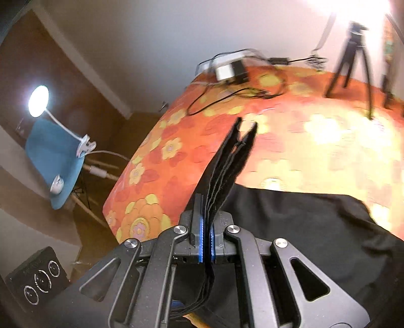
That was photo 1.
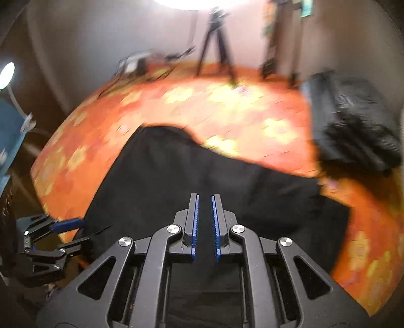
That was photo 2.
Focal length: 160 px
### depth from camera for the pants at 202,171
About 214 mm.

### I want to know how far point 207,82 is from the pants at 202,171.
That's roughly 290 mm.

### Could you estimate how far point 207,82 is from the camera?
I'd estimate 390 mm.

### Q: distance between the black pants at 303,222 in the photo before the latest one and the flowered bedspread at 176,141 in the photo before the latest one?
The distance is about 326 mm.

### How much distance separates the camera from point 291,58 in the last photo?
Roughly 332 mm from the viewpoint.

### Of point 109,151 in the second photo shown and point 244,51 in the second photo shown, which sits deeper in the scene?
Point 244,51 in the second photo shown is further away.

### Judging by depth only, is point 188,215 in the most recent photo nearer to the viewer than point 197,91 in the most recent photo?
yes

